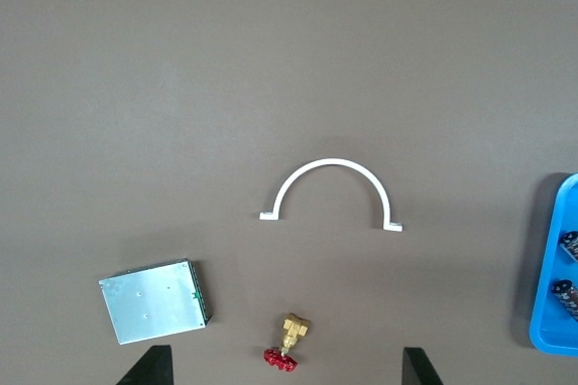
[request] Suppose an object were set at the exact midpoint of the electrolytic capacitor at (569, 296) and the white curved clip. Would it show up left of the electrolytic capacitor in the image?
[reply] Yes
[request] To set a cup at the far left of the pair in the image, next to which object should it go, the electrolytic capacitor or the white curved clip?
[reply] The white curved clip
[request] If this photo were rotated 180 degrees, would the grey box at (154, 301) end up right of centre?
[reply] Yes
